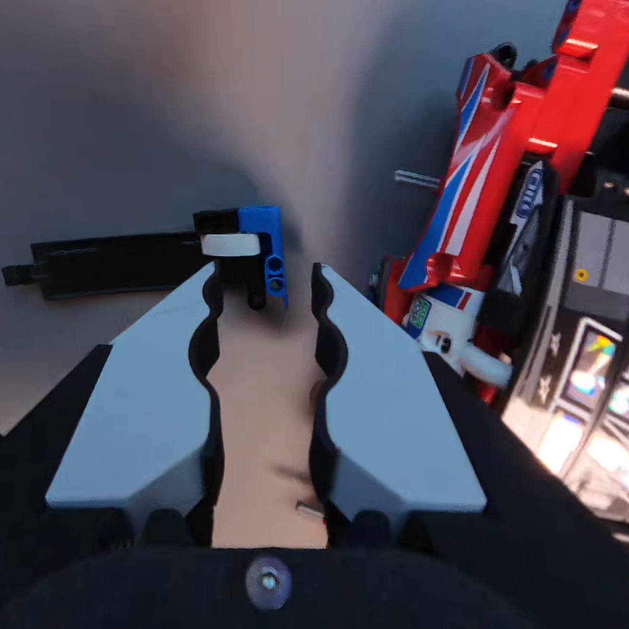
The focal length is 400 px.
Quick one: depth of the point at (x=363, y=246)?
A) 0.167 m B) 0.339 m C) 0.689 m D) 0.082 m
A) 0.167 m
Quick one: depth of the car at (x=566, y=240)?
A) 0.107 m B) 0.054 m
A) 0.107 m
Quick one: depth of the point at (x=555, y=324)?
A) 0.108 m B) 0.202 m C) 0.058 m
A) 0.108 m
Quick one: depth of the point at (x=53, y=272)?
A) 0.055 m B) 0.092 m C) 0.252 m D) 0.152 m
D) 0.152 m
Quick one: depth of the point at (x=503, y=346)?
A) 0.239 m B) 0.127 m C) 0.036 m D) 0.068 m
B) 0.127 m
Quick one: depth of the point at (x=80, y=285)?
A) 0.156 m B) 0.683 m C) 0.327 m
A) 0.156 m
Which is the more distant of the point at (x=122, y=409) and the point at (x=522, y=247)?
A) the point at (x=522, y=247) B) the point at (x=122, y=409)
A) the point at (x=522, y=247)
